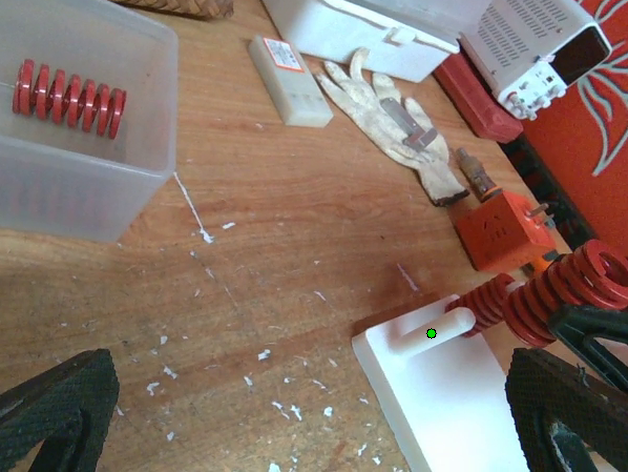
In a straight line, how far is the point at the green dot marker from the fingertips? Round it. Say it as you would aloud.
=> seventeen centimetres
